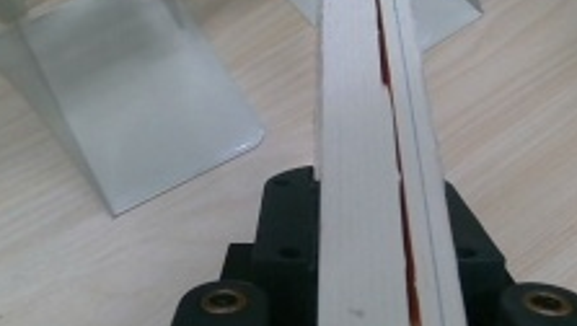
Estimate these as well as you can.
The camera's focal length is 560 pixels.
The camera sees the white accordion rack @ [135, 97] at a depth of 30 cm.
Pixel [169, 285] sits 25 cm from the camera.
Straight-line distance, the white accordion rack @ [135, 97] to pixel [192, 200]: 7 cm.
